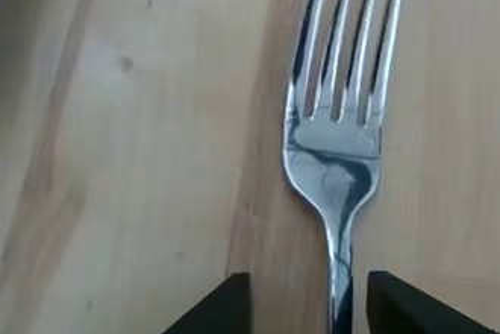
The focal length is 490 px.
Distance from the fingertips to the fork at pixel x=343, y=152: 0.032 m.
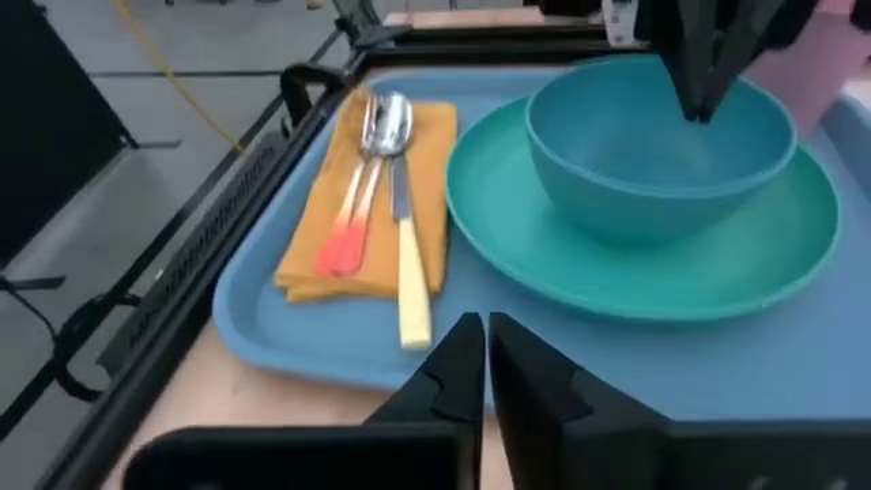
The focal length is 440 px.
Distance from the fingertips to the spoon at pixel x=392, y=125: 0.315 m.
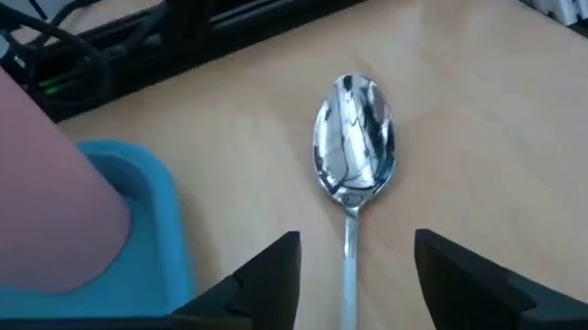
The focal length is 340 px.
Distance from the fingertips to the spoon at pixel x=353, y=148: 0.058 m.
